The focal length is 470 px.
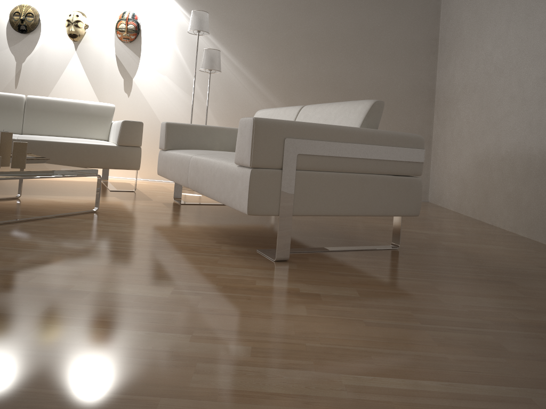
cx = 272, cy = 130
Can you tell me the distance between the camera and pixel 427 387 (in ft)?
3.14

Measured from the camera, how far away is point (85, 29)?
4.89 m

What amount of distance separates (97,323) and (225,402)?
0.46m

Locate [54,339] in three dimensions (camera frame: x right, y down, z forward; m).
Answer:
(-0.49, 0.47, 1.05)

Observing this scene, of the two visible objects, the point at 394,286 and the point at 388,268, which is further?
the point at 388,268

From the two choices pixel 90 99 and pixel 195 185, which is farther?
pixel 90 99

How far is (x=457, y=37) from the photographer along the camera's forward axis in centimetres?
442

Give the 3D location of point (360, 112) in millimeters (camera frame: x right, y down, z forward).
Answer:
(436, -88, 2321)

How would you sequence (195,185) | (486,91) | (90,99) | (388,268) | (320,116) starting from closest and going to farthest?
1. (388,268)
2. (195,185)
3. (320,116)
4. (486,91)
5. (90,99)

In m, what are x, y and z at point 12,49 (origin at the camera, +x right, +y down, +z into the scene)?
(-2.74, -0.84, 4.91)

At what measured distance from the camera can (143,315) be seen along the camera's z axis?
123 centimetres

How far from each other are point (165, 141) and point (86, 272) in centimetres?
177

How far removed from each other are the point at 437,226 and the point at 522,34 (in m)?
1.46

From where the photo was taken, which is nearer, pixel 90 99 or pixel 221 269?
pixel 221 269

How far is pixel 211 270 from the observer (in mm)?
1699

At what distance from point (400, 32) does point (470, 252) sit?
10.0 ft

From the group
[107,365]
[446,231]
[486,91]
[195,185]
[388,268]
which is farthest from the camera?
[486,91]

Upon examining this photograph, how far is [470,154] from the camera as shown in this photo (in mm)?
3954

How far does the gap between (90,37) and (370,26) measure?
9.67 feet

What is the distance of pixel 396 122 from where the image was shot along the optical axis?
490 cm

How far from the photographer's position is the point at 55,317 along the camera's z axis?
1.17 m

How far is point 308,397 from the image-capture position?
88cm

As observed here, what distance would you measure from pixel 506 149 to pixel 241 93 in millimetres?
2591
